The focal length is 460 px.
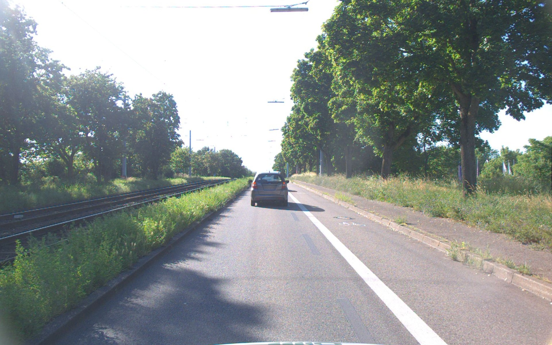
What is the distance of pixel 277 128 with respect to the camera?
72.4m

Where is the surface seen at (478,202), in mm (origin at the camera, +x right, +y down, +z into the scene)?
(5561, 877, 13045)

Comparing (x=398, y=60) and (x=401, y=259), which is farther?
(x=398, y=60)

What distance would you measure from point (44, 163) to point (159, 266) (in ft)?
198

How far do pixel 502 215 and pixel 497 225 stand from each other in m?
0.49

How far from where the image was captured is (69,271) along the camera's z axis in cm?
478

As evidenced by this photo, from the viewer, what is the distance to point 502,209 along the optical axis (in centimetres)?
1161

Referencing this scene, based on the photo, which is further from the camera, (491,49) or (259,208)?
(259,208)

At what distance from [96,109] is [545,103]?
1719 inches

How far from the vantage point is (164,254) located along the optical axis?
822 cm

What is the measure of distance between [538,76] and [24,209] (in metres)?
18.6

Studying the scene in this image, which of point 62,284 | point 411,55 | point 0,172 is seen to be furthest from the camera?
point 0,172

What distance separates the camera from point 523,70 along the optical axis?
13.8m

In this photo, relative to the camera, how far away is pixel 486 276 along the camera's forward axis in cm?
716

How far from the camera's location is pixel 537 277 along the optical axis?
21.2 ft

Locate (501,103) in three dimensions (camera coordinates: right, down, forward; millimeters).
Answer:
(7834, -2222, 16453)

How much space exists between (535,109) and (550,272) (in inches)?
442

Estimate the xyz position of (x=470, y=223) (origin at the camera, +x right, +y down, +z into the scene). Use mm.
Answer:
(4996, 1339, 12201)

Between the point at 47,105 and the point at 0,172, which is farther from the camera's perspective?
the point at 0,172

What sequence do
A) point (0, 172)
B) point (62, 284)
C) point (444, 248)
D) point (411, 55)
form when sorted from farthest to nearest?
1. point (0, 172)
2. point (411, 55)
3. point (444, 248)
4. point (62, 284)

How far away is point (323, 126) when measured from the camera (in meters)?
38.0

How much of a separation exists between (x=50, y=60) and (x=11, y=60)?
16335 millimetres

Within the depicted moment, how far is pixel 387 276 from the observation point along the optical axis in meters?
6.77
